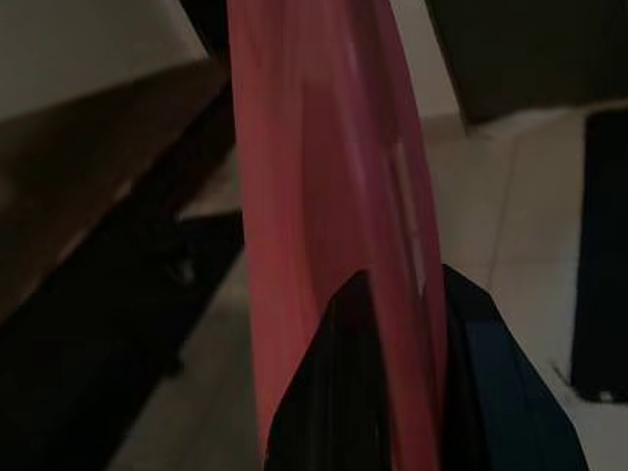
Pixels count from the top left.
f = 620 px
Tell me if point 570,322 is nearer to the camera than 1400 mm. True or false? true
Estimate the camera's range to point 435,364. approximately 73 mm
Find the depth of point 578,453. approximately 68 mm
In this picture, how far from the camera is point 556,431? approximately 70 mm
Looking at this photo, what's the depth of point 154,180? approximately 654 mm
